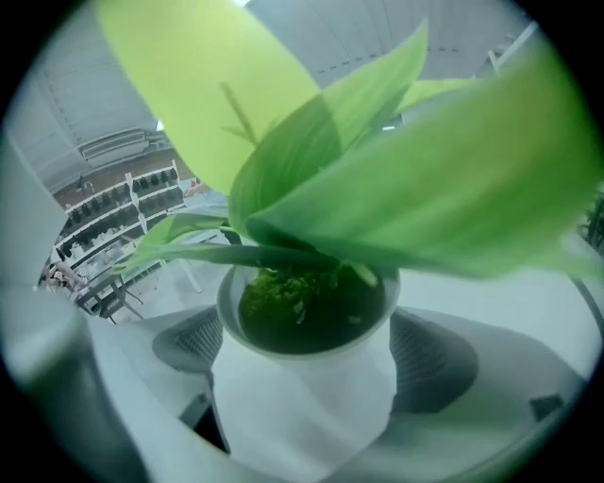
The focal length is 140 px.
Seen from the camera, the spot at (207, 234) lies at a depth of 146.5cm.
